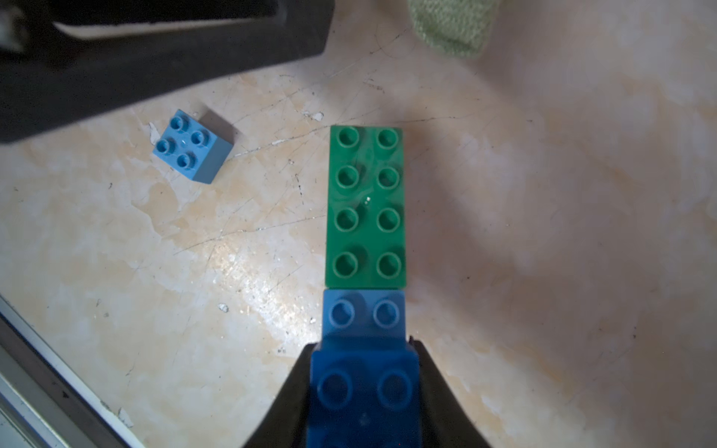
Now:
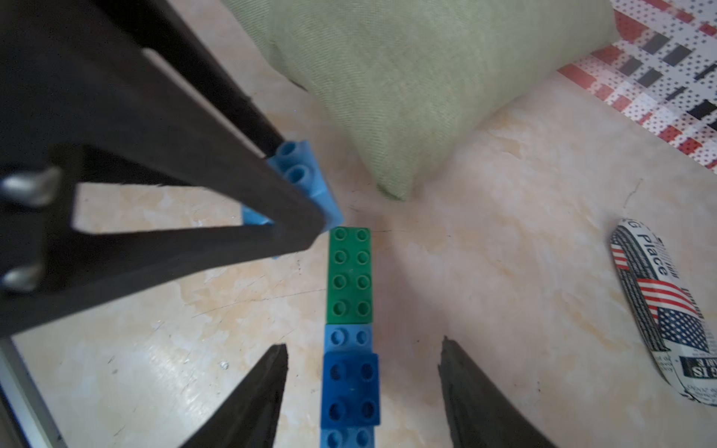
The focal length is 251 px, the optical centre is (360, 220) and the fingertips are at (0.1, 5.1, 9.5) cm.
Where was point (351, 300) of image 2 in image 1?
[368, 249]
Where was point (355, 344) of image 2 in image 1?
[375, 324]
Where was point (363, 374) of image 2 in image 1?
[386, 393]
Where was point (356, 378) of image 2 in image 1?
[373, 401]
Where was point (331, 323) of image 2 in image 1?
[333, 288]
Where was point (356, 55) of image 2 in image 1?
out of view
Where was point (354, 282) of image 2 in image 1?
[373, 220]
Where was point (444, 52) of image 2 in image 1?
out of view
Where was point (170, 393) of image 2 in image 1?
[170, 336]
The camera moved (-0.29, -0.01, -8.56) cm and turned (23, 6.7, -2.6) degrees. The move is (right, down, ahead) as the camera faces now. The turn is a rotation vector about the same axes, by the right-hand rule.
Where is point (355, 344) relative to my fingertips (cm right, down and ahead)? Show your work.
Match in image 1: (375, 324)
Lens distortion: small
With the camera's turn undone = (375, 324) rotated by (-23, -6.7, 2.6) degrees = (336, 476)
Shift in y = 476 − 344 = 132 px
Pixels from centre = 476 − 220 = 256 px
Depth = (focal length × move down − pixels from centre × move ahead) / shift = (251 × (-0.01) − 256 × (-8.56)) / 132 = (-2.51 − (-2191.36)) / 132 = 2188.85 / 132 = 16.6 cm
Right of the camera ≈ -0.3 cm
Down from the camera ≈ 7.6 cm
From the fingertips = (right, down, depth) − fingertips = (-0.3, 7.6, 16.6) − (0.1, 5.1, 9.5) = (-0.4, 2.5, 7.1) cm
Would the fingertips close on that exact spot? no
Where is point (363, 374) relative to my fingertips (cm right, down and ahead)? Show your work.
Match in image 1: (386, 393)
Lens distortion: small
With the camera's turn undone = (386, 393) rotated by (-23, -6.7, 2.6) degrees = (347, 614)
Shift in y = 614 − 374 = 240 px
Pixels from centre = 614 − 220 = 394 px
Depth = (focal length × move down − pixels from centre × move ahead) / shift = (251 × (-0.01) − 394 × (-8.56)) / 240 = (-2.51 − (-3372.64)) / 240 = 3370.13 / 240 = 14.0 cm
Right of the camera ≈ 0.1 cm
Down from the camera ≈ 8.0 cm
From the fingertips = (right, down, depth) − fingertips = (0.1, 8.0, 14.0) − (0.1, 5.1, 9.5) = (0.0, 2.9, 4.5) cm
Would the fingertips close on that exact spot? no
